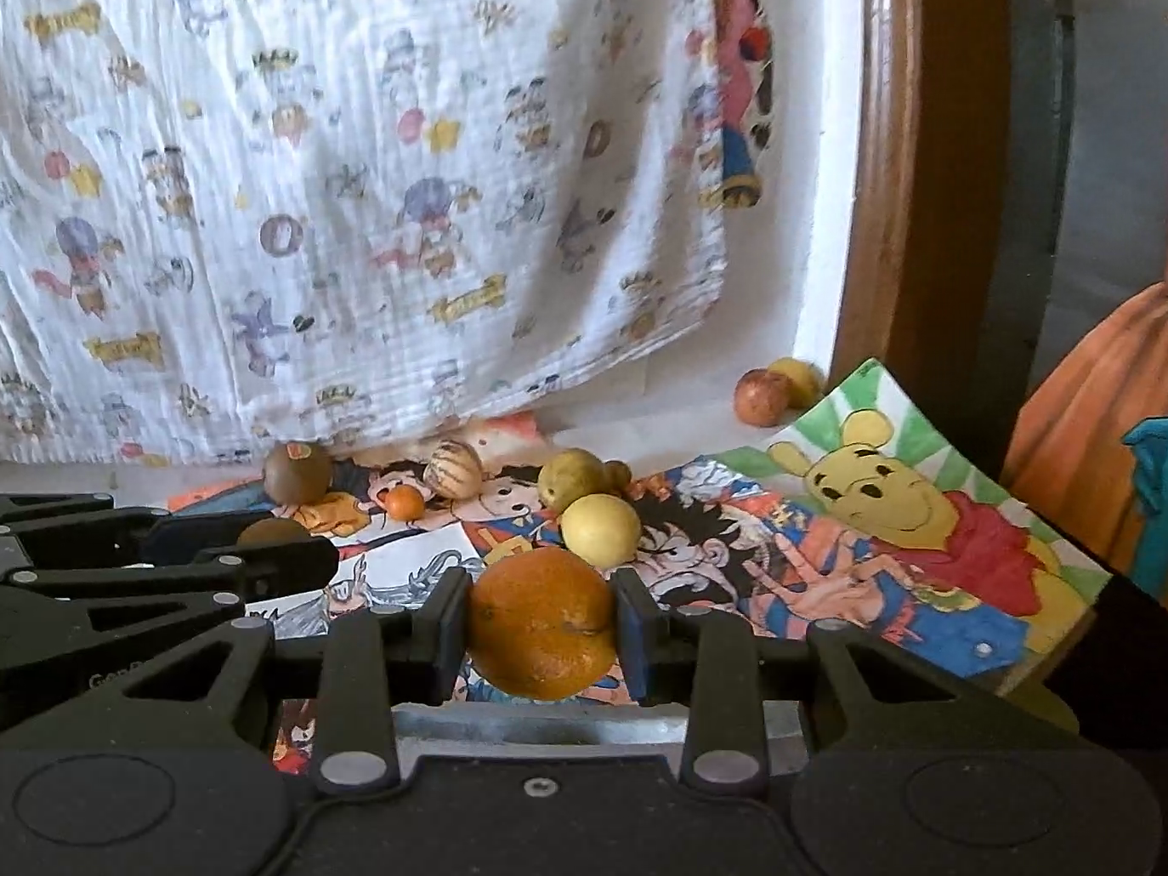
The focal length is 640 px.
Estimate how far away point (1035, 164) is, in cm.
55.7
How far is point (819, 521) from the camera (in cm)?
49.3
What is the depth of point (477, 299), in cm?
55.0
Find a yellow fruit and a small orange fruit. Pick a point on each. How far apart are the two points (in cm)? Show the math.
Yellow fruit: at (602, 526), depth ≈ 47.0 cm
Small orange fruit: at (404, 503), depth ≈ 53.0 cm
Offset across the image ≈ 16.2 cm
Depth offset = 53.0 − 47.0 = 6.0 cm
Total distance = √(offset across the image² + depth offset²) = √(16.2² + 6.0²) = 17.3 cm
